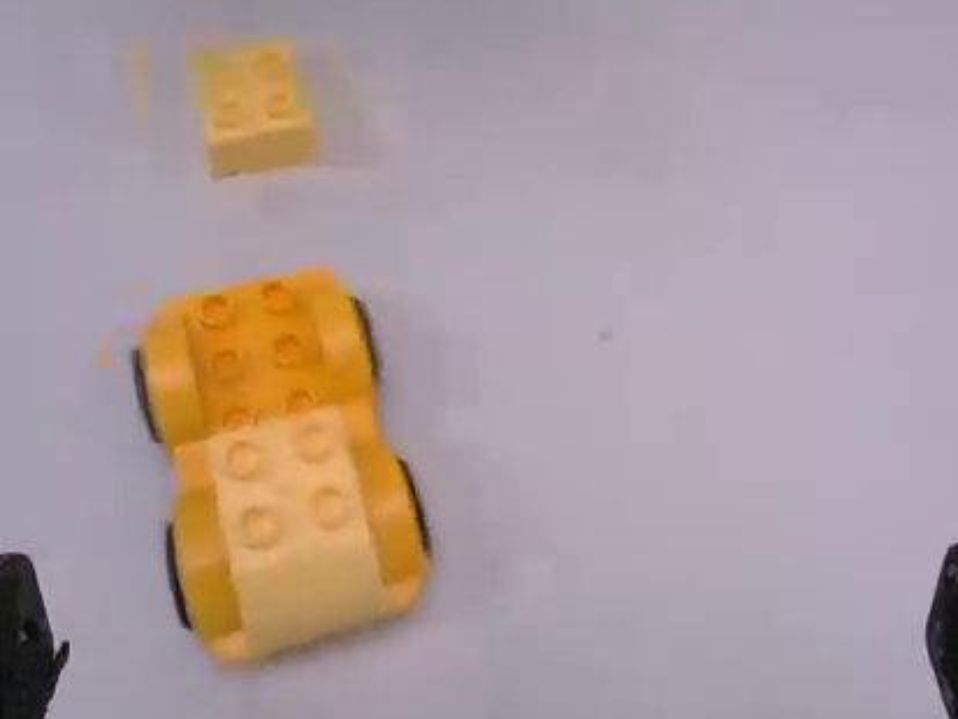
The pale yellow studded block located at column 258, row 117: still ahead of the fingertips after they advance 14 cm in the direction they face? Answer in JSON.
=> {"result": true}
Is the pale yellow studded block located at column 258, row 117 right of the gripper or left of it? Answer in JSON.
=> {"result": "left"}
